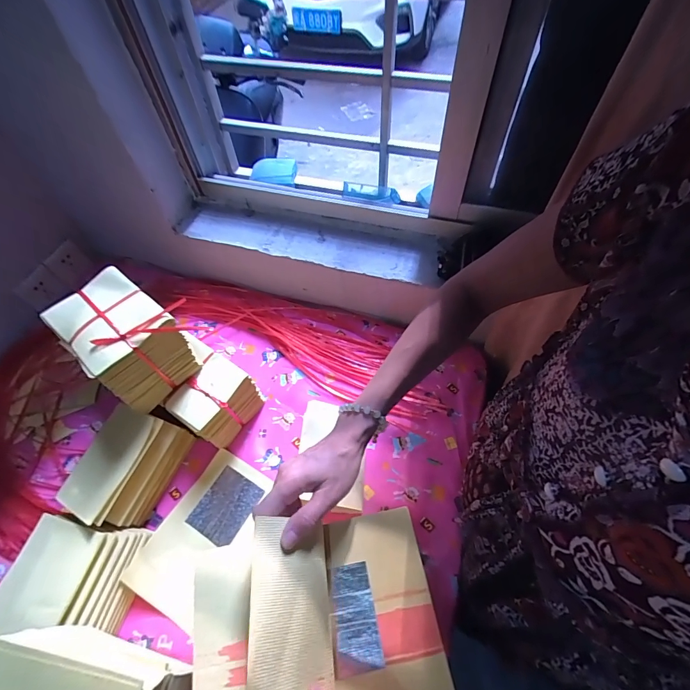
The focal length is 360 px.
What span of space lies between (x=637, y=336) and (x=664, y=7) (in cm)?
26.2

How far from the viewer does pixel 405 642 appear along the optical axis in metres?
0.34

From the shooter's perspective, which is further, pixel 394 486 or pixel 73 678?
pixel 394 486

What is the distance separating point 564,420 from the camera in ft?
0.88

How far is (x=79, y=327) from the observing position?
0.51 m

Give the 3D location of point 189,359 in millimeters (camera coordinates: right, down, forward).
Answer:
(-247, 23, 573)

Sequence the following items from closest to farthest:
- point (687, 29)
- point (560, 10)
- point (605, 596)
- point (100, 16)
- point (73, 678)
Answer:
point (605, 596)
point (687, 29)
point (73, 678)
point (560, 10)
point (100, 16)

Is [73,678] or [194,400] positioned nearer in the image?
[73,678]

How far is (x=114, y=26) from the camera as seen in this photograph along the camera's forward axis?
1.893 ft

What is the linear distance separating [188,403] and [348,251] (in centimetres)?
40.8

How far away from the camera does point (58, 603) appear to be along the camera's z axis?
0.46 metres

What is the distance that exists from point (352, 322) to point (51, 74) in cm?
64.8

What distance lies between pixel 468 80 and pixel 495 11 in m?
0.07

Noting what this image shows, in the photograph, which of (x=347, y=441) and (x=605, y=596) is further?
(x=347, y=441)

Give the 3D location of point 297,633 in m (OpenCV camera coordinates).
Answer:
(-0.039, 0.240, 0.301)

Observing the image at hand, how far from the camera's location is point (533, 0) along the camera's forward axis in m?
0.41

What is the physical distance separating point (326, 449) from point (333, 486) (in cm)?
3.7

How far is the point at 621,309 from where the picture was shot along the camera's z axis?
0.24 meters

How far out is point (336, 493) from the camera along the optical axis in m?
0.35

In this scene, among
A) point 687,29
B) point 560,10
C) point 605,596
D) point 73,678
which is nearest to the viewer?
point 605,596

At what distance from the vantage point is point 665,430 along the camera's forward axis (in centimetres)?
20.3

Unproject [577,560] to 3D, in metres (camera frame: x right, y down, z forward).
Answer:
(0.162, 0.151, 0.252)

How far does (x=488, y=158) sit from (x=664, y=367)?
488 mm
